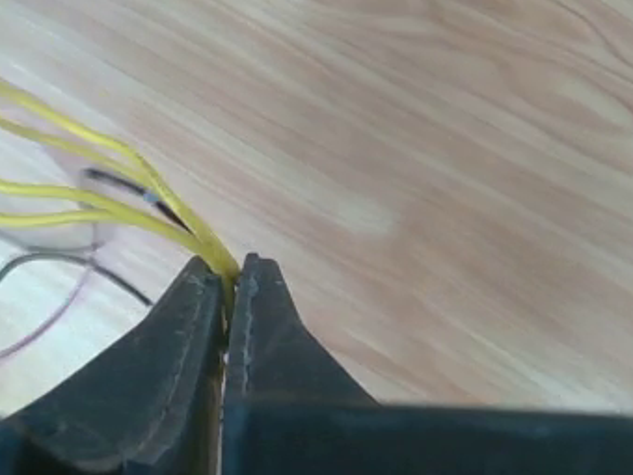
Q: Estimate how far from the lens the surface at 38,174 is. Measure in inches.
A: About 11.7 in
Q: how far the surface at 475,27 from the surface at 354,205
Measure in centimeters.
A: About 7.1 cm
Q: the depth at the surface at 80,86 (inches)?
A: About 11.4 in
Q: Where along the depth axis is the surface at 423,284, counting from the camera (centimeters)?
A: About 27.4 cm
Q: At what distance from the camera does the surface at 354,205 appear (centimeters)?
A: About 27.6 cm
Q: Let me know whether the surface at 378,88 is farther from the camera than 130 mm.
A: Yes
